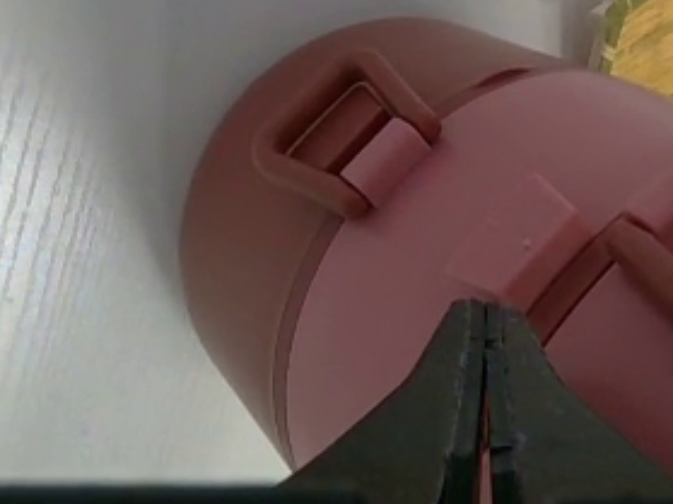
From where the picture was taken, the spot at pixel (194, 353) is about 32.7 centimeters away.
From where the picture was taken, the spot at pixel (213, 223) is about 26.8 centimeters away.
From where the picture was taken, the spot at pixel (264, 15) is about 29.1 centimeters away.
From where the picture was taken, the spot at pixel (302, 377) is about 21.5 centimeters away.
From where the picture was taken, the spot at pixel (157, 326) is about 31.7 centimeters away.
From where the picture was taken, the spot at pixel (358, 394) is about 19.5 centimeters away.
